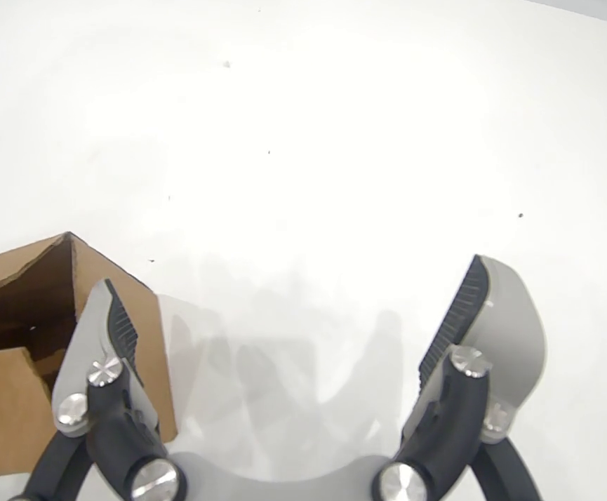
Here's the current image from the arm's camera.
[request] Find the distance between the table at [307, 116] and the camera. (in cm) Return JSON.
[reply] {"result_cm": 26.4}
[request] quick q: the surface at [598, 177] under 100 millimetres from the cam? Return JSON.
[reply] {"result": false}
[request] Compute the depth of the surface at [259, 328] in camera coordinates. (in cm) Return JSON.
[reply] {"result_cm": 19.0}
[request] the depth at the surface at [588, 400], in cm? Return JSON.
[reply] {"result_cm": 17.9}
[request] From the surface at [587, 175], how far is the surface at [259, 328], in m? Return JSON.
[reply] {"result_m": 0.246}
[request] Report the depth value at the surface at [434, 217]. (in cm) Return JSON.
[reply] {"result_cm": 22.6}
